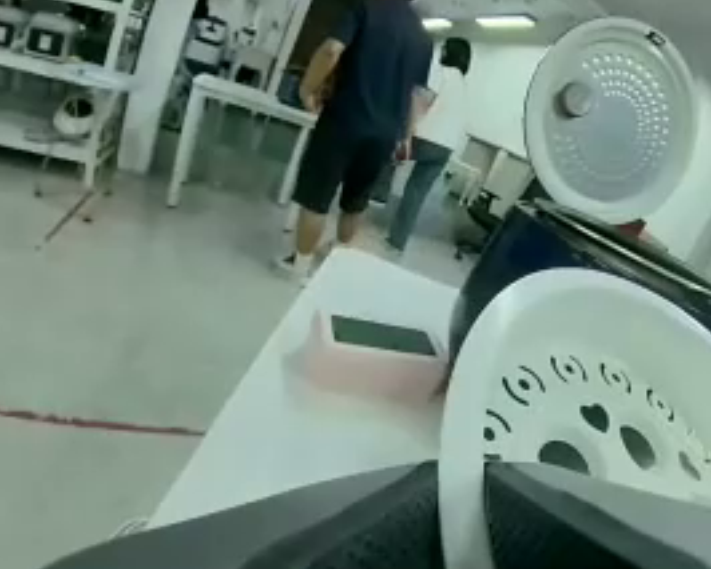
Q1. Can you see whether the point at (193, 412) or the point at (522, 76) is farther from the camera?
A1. point at (522, 76)

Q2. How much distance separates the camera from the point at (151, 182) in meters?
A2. 2.598

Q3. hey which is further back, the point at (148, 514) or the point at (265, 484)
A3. point at (148, 514)

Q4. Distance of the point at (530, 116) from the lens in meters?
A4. 0.410

